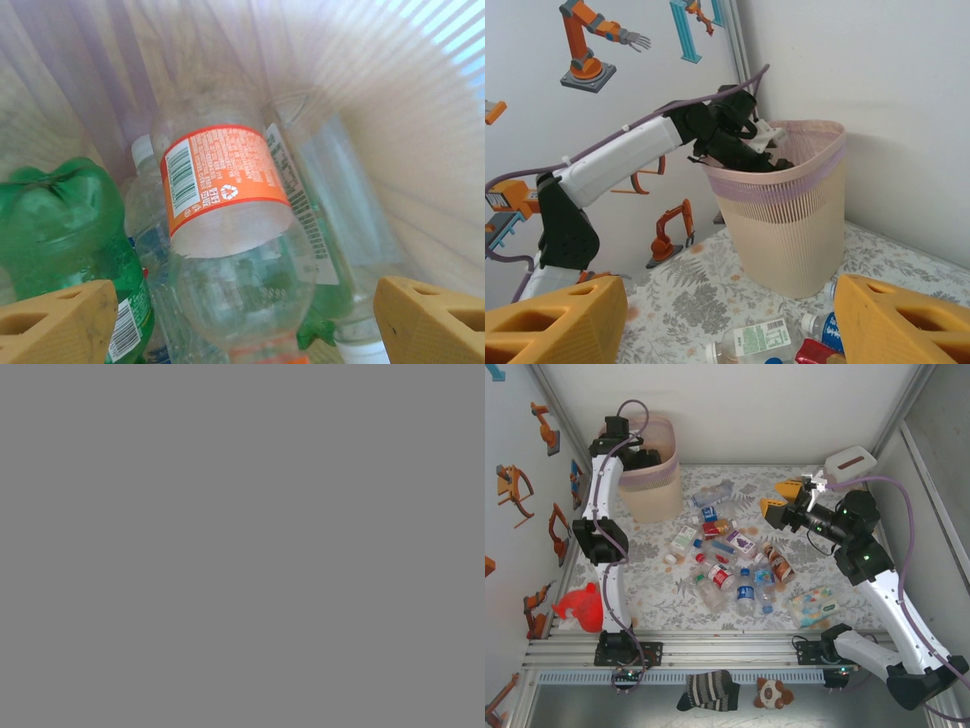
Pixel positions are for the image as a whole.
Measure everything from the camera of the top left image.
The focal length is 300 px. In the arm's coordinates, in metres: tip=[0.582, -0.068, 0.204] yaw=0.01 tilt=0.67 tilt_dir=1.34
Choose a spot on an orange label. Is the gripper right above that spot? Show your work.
Orange label: at (228, 197)
Where the gripper would land: (236, 286)
Offset right in the image ≈ -0.003 m
Offset up in the image ≈ 0.034 m
Image right, in the arm's axes = (cos(yaw), sin(yaw)) = (cos(0.01), sin(0.01)) = (1.000, 0.010)
Image up, in the arm's axes = (-sin(yaw), cos(yaw)) = (-0.010, 1.000)
Move = offset right × image right + offset up × image up = -0.003 × (1.000, 0.010) + 0.034 × (-0.010, 1.000) = (-0.003, 0.034) m
New position = tip + move = (0.582, -0.068) + (-0.003, 0.034) = (0.579, -0.034) m
Distance to move = √((-0.003)² + 0.034²) = 0.034 m
Lined up (within 0.02 m)? 0.034 ≥ 0.02, so no
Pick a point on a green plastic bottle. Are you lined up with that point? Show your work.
Green plastic bottle: at (61, 220)
Where the gripper would land: (236, 286)
Offset right in the image ≈ -0.074 m
Offset up in the image ≈ 0.027 m
Image right, in the arm's axes = (cos(yaw), sin(yaw)) = (cos(0.01), sin(0.01)) = (1.000, 0.010)
Image up, in the arm's axes = (-sin(yaw), cos(yaw)) = (-0.010, 1.000)
Move = offset right × image right + offset up × image up = -0.074 × (1.000, 0.010) + 0.027 × (-0.010, 1.000) = (-0.074, 0.026) m
New position = tip + move = (0.582, -0.068) + (-0.074, 0.026) = (0.508, -0.042) m
Distance to move = √((-0.074)² + 0.026²) = 0.078 m
Lined up (within 0.02 m)? 0.078 ≥ 0.02, so no
